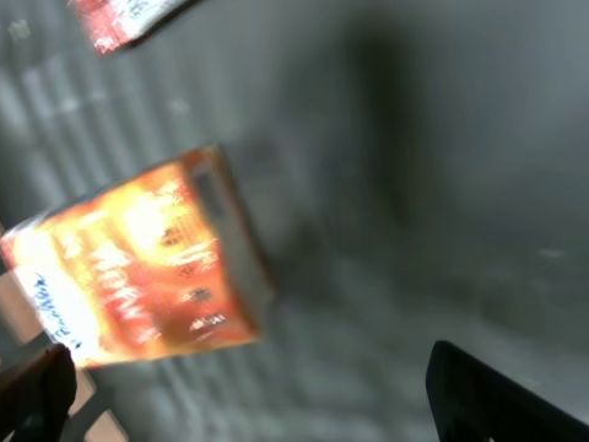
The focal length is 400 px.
How far does the orange carton at column 146, row 263 sit from the gripper fingertips? Use mm.
Answer: 38
